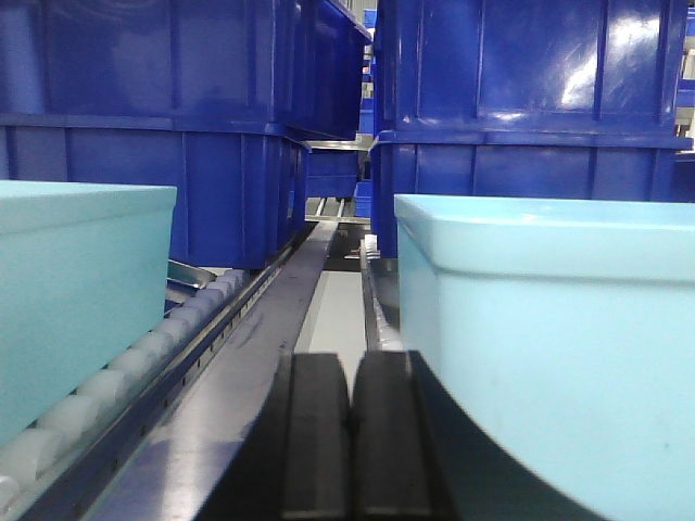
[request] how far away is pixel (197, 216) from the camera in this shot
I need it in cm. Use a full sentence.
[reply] From the lens, pixel (197, 216) is about 60.2 centimetres away.
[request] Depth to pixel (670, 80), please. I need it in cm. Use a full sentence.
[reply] Pixel (670, 80) appears at a camera distance of 59.1 centimetres.
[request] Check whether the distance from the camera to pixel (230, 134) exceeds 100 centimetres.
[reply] no
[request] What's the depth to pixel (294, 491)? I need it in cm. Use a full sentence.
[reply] The distance from the camera to pixel (294, 491) is 7.0 centimetres.
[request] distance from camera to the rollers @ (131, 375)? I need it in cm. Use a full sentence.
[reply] In camera coordinates, the rollers @ (131, 375) have a depth of 33.5 centimetres.
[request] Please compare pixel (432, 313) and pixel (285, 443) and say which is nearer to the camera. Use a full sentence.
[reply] Between pixel (432, 313) and pixel (285, 443), the one more in the foreground is pixel (285, 443).
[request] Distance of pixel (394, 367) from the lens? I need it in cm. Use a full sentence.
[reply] The depth at pixel (394, 367) is 10.4 centimetres.
